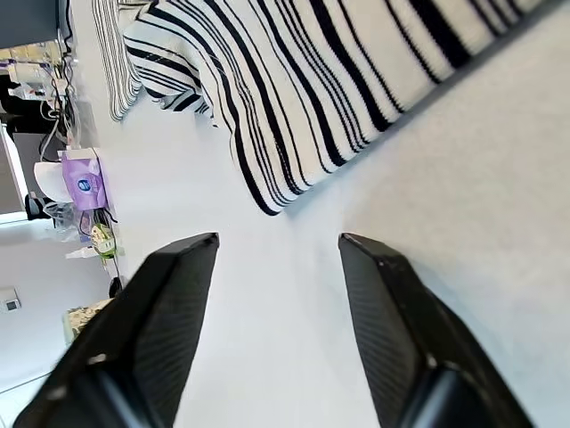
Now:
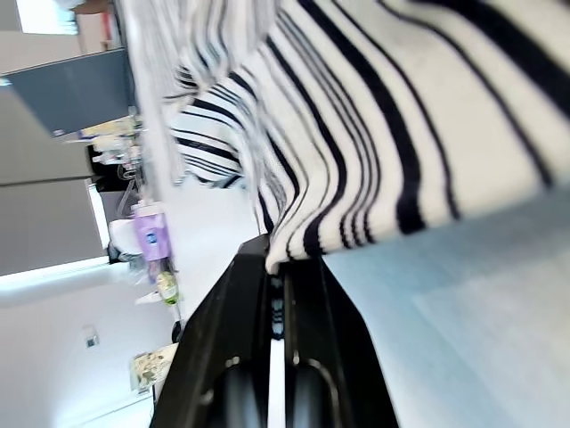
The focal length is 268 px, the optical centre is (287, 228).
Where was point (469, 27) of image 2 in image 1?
out of view
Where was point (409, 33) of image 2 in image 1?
out of view
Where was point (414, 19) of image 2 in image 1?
out of view
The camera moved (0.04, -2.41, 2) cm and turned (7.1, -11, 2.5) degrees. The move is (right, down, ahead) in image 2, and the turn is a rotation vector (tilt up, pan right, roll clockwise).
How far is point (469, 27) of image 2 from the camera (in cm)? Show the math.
In image 1: out of view, so can't triangulate
Depth ≈ 6.3 cm
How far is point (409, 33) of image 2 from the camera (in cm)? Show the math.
In image 1: out of view, so can't triangulate
Depth ≈ 7.5 cm
